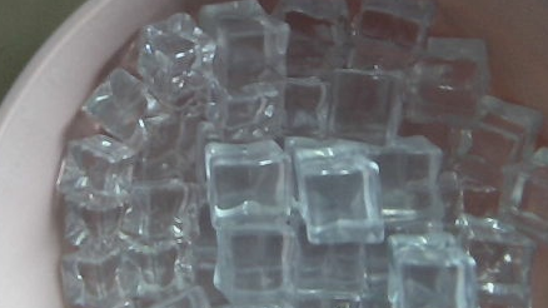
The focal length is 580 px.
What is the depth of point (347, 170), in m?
0.176
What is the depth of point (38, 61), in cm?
13.9
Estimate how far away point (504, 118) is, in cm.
19.4
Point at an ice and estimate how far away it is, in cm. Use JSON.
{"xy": [303, 194], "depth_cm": 17.7}
